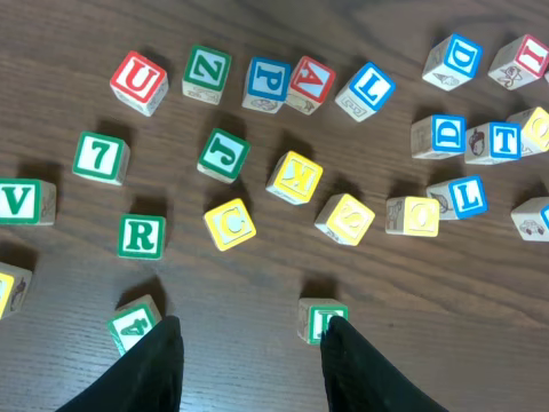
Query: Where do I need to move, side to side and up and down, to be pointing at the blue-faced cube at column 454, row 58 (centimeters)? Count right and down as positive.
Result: (+16.9, -4.7)
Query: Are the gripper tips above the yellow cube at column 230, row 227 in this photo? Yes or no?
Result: No.
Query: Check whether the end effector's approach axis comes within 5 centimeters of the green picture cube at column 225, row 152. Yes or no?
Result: Yes.
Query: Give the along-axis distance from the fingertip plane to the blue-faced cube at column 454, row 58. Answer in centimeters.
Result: 25.6
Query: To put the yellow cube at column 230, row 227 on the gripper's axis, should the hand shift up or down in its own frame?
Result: down
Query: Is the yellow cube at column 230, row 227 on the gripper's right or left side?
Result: left
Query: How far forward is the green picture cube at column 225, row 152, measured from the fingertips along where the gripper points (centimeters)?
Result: 18.8
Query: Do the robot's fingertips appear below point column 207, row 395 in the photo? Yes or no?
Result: No.
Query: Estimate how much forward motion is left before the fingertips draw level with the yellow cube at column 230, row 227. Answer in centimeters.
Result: 16.2
